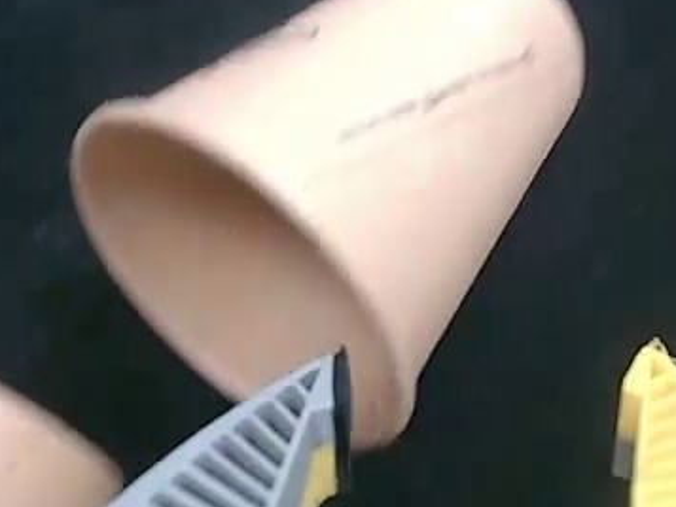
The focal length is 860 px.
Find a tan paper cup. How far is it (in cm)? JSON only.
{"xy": [307, 197], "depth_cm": 11.9}
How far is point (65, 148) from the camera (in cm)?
17.9
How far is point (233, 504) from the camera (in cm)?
9.7
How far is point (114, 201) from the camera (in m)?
0.160
